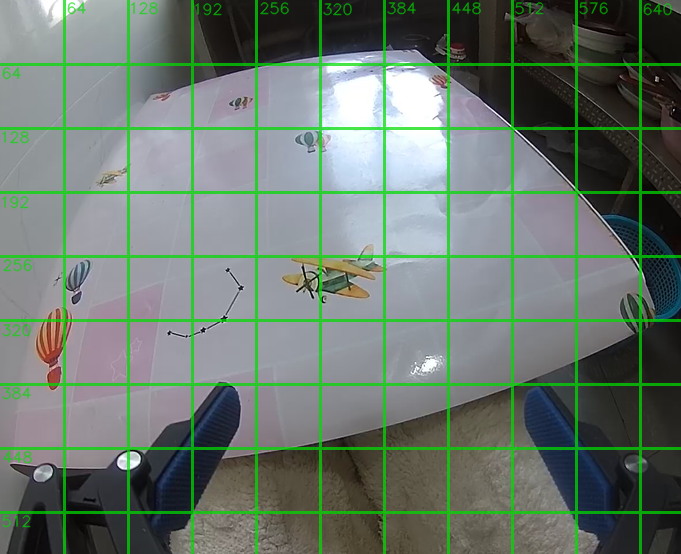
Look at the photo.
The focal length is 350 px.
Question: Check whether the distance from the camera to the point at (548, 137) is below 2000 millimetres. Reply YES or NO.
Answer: YES

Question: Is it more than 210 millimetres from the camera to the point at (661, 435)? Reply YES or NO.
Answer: YES

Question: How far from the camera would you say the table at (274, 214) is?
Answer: roughly 288 millimetres

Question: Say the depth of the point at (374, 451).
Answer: roughly 200 millimetres

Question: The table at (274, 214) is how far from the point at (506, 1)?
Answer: roughly 1008 millimetres

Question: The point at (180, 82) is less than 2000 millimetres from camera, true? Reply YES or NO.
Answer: YES

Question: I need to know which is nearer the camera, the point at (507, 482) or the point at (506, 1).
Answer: the point at (507, 482)

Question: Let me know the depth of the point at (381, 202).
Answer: roughly 274 millimetres

